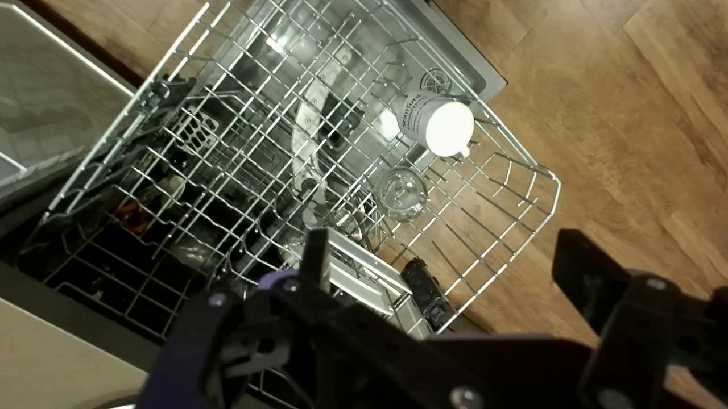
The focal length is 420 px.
point (629, 175)-point (417, 196) closer to camera = Point (417, 196).
proximity winner point (41, 342) vs point (511, 319) = Point (41, 342).
distance from camera to point (19, 38) = 34.1 inches.
point (253, 176) depth (from camera) = 27.5 inches.
